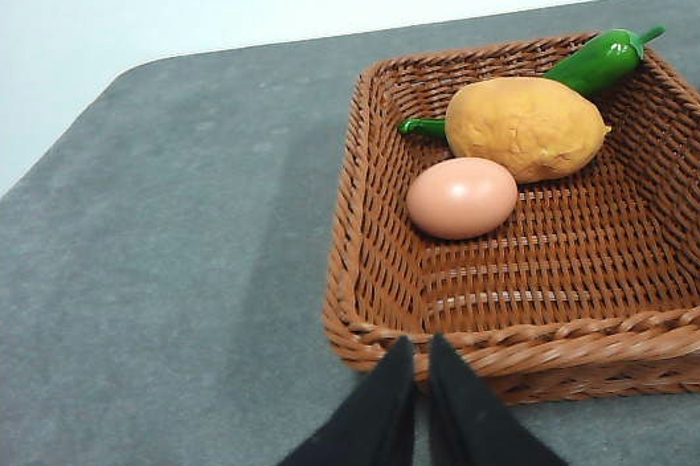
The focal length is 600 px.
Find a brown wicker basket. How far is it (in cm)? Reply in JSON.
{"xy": [663, 268], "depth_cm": 29.5}
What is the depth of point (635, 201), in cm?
34.4
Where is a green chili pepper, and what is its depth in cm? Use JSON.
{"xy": [613, 52], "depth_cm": 37.6}
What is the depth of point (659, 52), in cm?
55.8
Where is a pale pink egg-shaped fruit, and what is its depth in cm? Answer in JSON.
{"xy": [459, 197], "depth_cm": 30.7}
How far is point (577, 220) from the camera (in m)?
0.33
